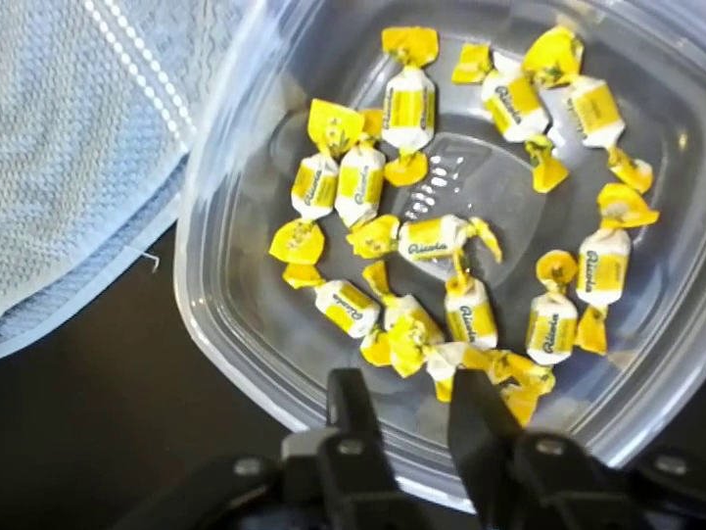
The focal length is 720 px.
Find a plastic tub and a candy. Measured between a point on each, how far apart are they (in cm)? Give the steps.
Plastic tub: pixel (698, 65), depth ≈ 19.5 cm
Candy: pixel (411, 42), depth ≈ 25.4 cm
Gap across the image ≈ 7.4 cm
Depth gap = 25.4 - 19.5 = 5.9 cm
Straight-line distance = √(gap across the image² + depth gap²) = √(7.4² + 5.9²) = 9.5 cm
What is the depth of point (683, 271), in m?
0.218
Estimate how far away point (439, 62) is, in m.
0.256
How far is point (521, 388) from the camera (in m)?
0.267
